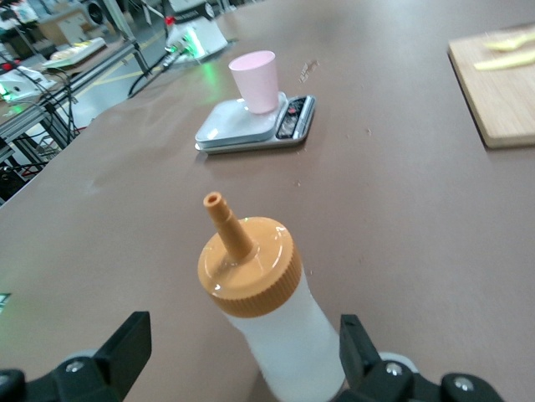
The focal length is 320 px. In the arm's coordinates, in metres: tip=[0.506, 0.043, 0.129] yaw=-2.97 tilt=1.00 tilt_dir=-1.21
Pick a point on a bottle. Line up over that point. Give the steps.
Bottle: pixel (252, 272)
Going straight down, the gripper lands at: (248, 320)
Offset right in the image ≈ 0.011 m
Offset up in the image ≈ 0.009 m
Image right, in the arm's axes = (cos(yaw), sin(yaw)) = (cos(-2.97), sin(-2.97)) = (-0.985, -0.171)
Image up, in the arm's axes = (-sin(yaw), cos(yaw)) = (0.171, -0.985)
Move = offset right × image right + offset up × image up = 0.011 × (-0.985, -0.171) + 0.009 × (0.171, -0.985) = (-0.009, -0.011) m
Goal = tip + move = (0.506, 0.043) + (-0.009, -0.011) = (0.497, 0.032) m
Length of the move = √((-0.009)² + (-0.011)²) = 0.014 m
Already lined up (within 0.02 m)? 0.014 < 0.02, so yes
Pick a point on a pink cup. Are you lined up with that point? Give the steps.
Pink cup: pixel (253, 69)
Going straight down, the gripper lands at: (248, 320)
Offset right in the image ≈ -0.010 m
Offset up in the image ≈ 0.426 m
Image right, in the arm's axes = (cos(yaw), sin(yaw)) = (cos(-2.97), sin(-2.97)) = (-0.985, -0.171)
Image up, in the arm's axes = (-sin(yaw), cos(yaw)) = (0.171, -0.985)
Move = offset right × image right + offset up × image up = -0.010 × (-0.985, -0.171) + 0.426 × (0.171, -0.985) = (0.083, -0.418) m
Goal = tip + move = (0.506, 0.043) + (0.083, -0.418) = (0.589, -0.375) m
Length of the move = √(0.083² + (-0.418)²) = 0.426 m
Lined up (within 0.02 m)? 0.426 ≥ 0.02, so no
